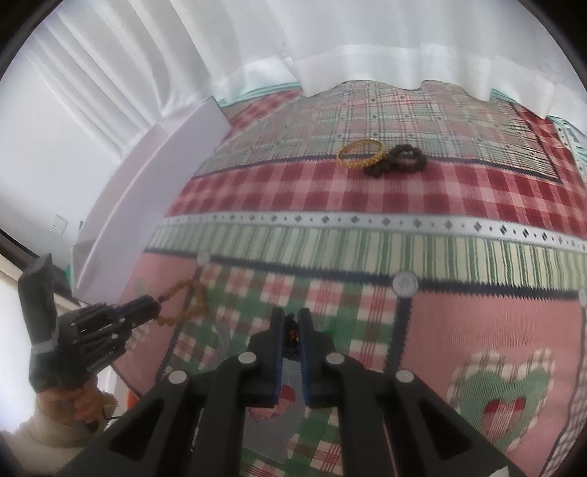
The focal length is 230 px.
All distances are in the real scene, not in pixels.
The distance from the spot at (228, 280) to the spot at (128, 270) is 255 millimetres.
The vector from the spot at (471, 269) to the spot at (392, 152) has a length of 157 millimetres.
The spot at (471, 269) sits 152 millimetres from the camera.
Along the camera's viewing axis, the spot at (228, 280) is 254 millimetres out.
Along the camera's viewing axis, the spot at (135, 185) is 316 millimetres out.
The photo places the spot at (128, 270) at a depth of 350 millimetres.
